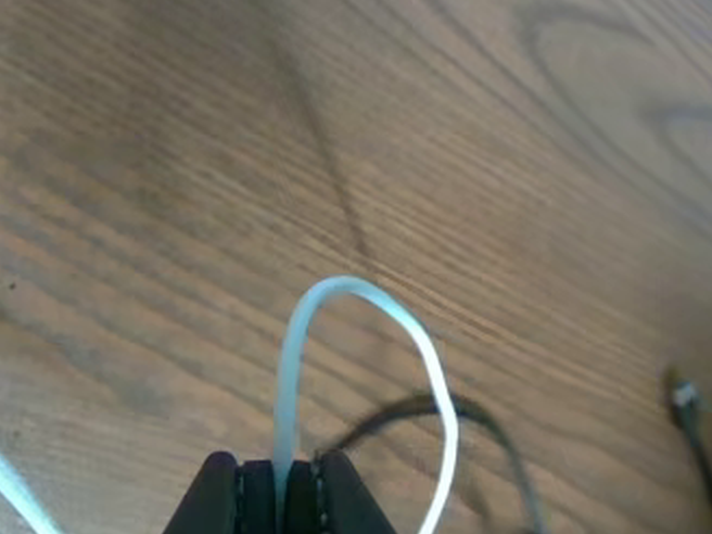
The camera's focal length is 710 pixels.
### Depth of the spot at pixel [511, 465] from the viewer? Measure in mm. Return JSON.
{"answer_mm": 358}

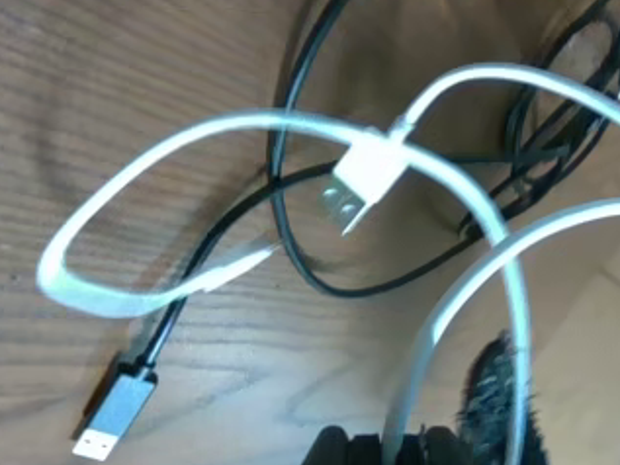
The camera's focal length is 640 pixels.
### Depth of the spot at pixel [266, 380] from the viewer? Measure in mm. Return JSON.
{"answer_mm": 323}

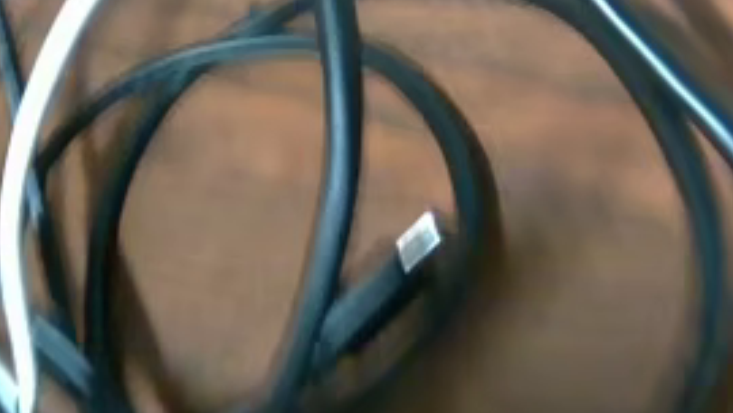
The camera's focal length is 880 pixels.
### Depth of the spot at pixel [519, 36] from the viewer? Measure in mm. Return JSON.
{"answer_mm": 162}

